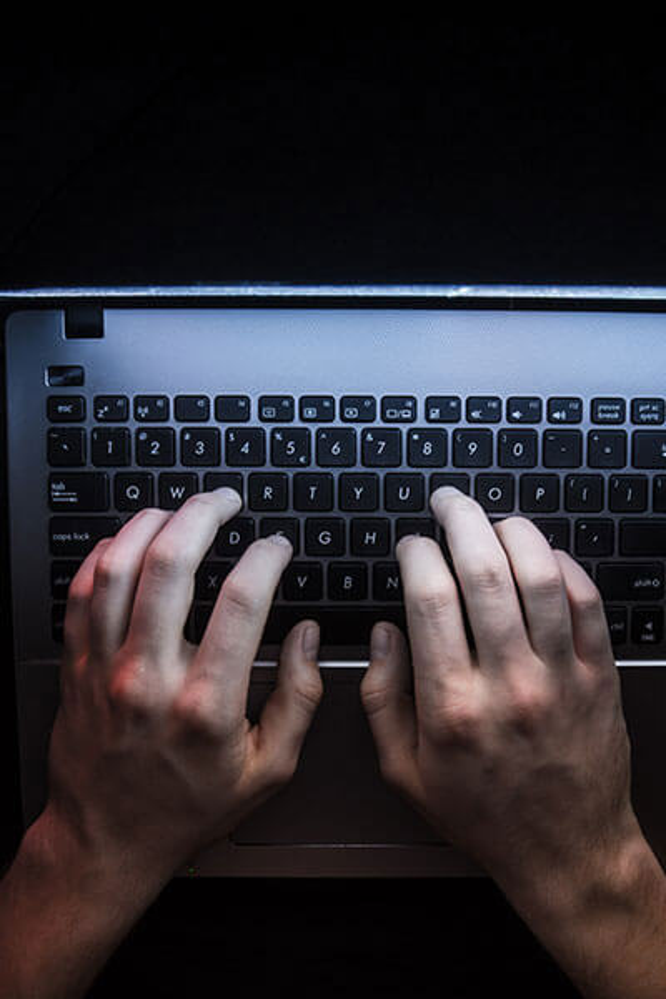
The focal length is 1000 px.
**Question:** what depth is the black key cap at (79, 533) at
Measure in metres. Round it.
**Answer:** 0.43

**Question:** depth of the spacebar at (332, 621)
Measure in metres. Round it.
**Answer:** 0.43

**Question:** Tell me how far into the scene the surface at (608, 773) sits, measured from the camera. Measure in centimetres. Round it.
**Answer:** 40

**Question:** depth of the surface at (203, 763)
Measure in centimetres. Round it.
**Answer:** 39

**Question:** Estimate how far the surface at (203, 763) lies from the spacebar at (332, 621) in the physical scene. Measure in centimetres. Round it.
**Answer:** 8

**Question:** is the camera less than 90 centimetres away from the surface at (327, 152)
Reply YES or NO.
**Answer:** YES

